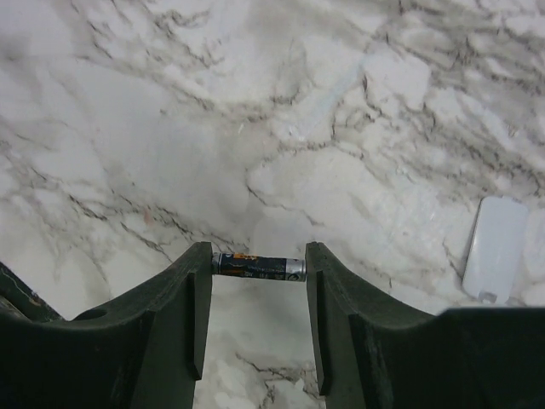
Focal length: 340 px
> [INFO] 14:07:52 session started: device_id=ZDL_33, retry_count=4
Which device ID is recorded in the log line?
ZDL_33
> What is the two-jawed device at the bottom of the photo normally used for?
Grasping and holding objects.
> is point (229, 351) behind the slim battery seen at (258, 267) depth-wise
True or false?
True.
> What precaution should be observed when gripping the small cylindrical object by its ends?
Grip gently and avoid crushing it.
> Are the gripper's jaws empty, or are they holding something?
The jaws are holding a small cylindrical object between their tips.
